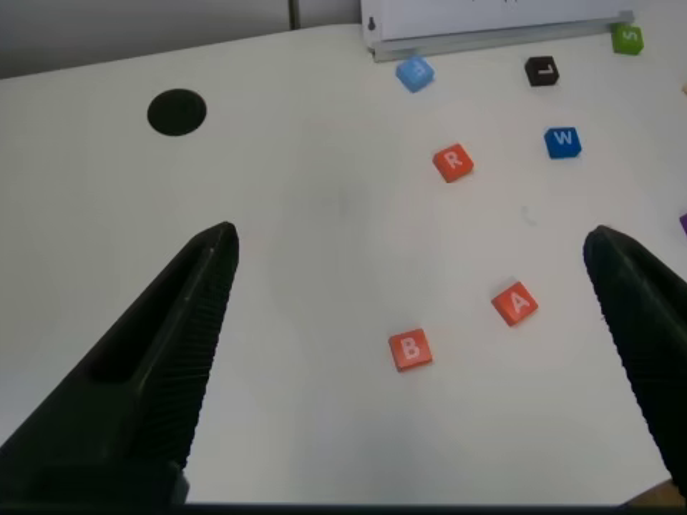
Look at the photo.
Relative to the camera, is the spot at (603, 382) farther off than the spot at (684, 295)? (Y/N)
Y
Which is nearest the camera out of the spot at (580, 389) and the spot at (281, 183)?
The spot at (580, 389)
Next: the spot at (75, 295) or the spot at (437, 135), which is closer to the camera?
The spot at (75, 295)
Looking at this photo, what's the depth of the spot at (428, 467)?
14.7 inches
